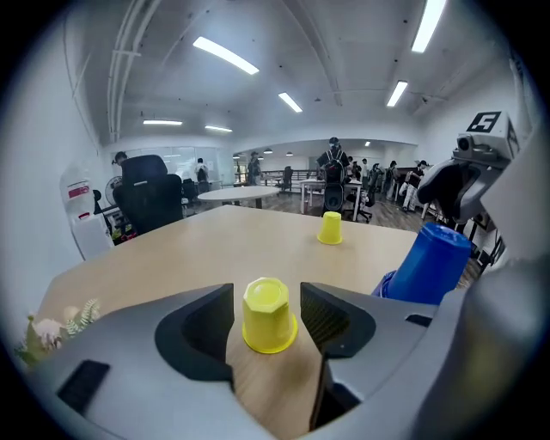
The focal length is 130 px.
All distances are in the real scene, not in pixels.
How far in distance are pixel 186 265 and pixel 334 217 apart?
0.393 metres

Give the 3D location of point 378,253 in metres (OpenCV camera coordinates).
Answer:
(0.276, 0.087, 0.276)

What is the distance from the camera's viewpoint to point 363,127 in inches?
130.46

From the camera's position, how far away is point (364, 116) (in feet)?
10.154

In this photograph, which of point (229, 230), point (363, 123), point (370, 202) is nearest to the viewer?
point (229, 230)

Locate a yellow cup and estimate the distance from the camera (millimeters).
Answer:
(268, 315), 101 millimeters

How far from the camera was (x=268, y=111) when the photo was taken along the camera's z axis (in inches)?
168.44

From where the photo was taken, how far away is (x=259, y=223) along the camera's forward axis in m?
0.513

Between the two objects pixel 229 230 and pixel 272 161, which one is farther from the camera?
pixel 272 161

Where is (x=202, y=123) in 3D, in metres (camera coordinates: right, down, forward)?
(-2.738, -3.807, 4.046)

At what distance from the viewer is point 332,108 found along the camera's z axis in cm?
345.1

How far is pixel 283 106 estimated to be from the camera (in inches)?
151.33

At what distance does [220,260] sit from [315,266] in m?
0.219

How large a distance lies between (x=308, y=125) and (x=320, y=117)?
540 mm

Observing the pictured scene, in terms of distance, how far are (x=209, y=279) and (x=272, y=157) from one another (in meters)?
6.022

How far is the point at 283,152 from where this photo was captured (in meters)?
5.250

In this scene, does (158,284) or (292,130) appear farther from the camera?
(292,130)

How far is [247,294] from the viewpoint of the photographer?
0.390 ft
